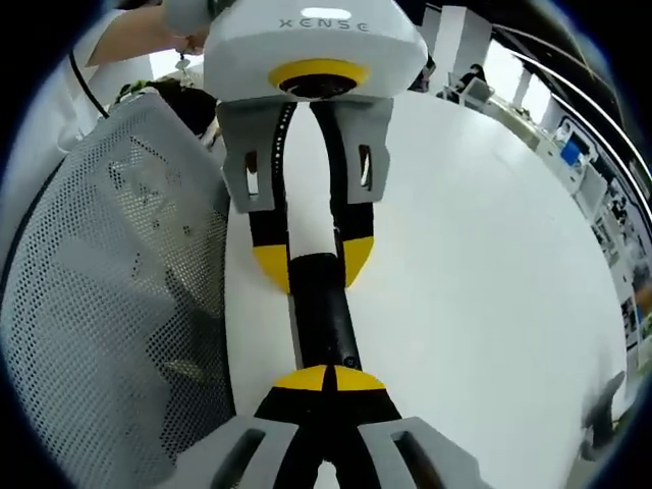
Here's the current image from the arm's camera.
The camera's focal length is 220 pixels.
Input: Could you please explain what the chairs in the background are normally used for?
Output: Chairs are normally used for sitting on.
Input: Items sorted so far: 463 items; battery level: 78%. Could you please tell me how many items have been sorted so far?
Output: So far, 463 items have been sorted.
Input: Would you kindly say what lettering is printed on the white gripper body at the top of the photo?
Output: The lettering reads "XENSE".
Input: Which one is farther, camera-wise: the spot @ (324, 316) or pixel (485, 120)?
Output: Pixel (485, 120) is further.
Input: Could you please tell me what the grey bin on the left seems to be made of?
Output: It seems to be made of perforated mesh, probably metal.
